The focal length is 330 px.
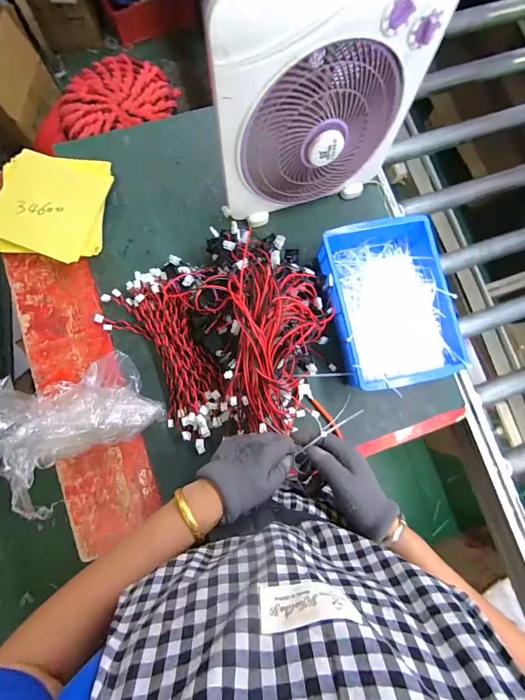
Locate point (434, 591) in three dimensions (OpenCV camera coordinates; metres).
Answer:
(0.132, 0.186, 0.255)

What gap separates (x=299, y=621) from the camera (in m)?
0.215

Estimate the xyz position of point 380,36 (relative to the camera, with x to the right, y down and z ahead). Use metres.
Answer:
(0.147, -0.392, 0.413)

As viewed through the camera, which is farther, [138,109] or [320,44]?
[138,109]

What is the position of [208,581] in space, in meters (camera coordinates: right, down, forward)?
(-0.042, 0.180, 0.258)

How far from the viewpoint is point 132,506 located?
0.601 m

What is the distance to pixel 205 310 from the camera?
569 millimetres

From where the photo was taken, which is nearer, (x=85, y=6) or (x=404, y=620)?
(x=404, y=620)

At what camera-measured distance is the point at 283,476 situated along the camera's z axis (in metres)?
0.414

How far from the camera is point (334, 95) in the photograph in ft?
1.545

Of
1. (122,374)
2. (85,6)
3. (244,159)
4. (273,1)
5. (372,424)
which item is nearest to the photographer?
(273,1)

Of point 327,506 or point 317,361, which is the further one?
point 317,361

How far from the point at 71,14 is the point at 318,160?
5.895ft

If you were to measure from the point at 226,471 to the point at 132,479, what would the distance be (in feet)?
1.064

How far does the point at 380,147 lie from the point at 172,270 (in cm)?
44.4

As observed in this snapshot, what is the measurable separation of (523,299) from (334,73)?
2.164ft

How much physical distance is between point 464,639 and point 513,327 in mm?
1446

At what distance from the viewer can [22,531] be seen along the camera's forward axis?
49.49 inches

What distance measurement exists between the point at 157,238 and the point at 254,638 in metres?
0.654

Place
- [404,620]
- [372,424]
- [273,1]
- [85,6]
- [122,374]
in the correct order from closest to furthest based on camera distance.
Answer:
[404,620]
[273,1]
[122,374]
[372,424]
[85,6]

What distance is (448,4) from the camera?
41.0 cm

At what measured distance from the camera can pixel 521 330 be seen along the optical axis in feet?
4.380

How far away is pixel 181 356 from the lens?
1.950ft
